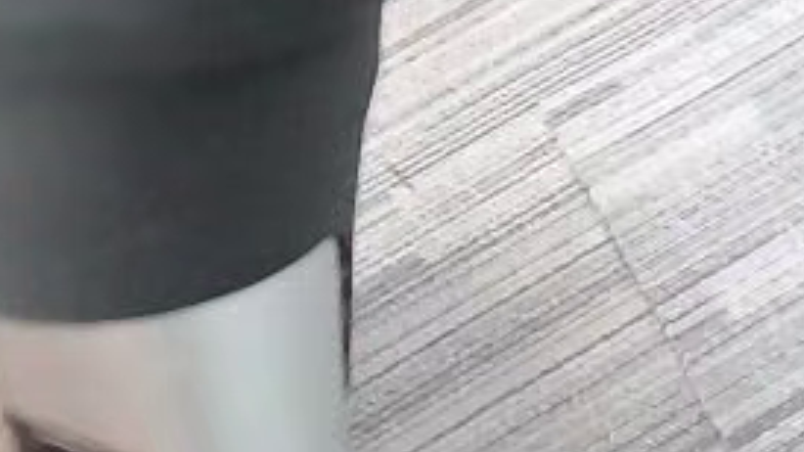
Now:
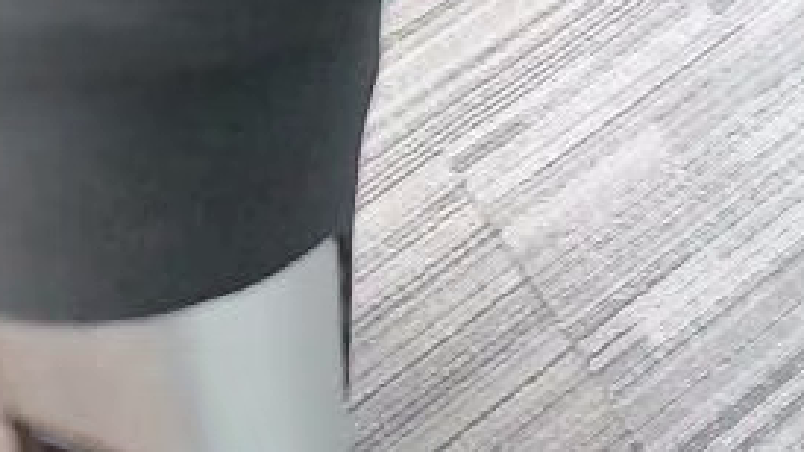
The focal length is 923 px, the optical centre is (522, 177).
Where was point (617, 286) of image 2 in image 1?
[700, 256]
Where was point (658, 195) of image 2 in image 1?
[750, 173]
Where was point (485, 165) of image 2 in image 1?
[578, 123]
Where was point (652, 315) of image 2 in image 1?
[733, 289]
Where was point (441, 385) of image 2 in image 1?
[514, 337]
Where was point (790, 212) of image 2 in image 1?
out of view
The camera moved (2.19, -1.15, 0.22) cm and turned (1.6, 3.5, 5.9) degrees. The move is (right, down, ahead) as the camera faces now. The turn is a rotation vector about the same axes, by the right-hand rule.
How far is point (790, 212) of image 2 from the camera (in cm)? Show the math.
Match in image 1: out of view, so can't triangulate
Depth: about 61.1 cm
